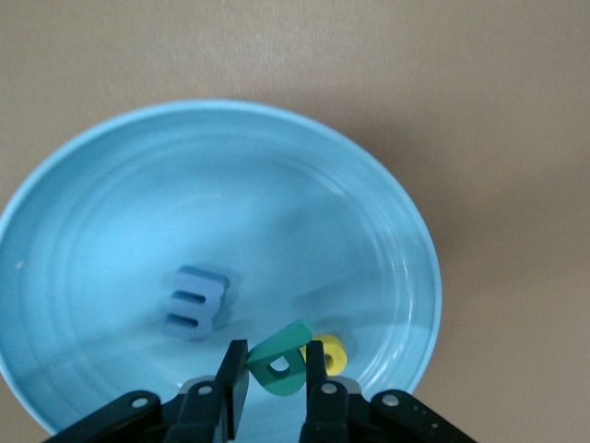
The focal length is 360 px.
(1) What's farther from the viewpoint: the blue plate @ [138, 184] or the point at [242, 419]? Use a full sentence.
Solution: From the camera's viewpoint, the farther of the blue plate @ [138, 184] and the point at [242, 419] is the point at [242, 419].
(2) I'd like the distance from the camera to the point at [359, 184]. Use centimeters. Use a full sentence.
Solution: From the lens, the point at [359, 184] is about 15.4 centimeters away.
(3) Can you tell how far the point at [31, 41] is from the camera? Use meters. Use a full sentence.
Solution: The camera is separated from the point at [31, 41] by 0.141 meters.
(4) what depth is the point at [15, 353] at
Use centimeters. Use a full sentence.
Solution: The z-distance from the camera to the point at [15, 353] is 15.5 centimeters.
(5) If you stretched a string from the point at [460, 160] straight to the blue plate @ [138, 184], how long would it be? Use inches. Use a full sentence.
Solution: The Euclidean distance from the point at [460, 160] to the blue plate @ [138, 184] measures 5.9 inches.
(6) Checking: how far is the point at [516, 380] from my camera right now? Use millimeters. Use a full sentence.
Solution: The range from the camera to the point at [516, 380] is 222 millimeters.
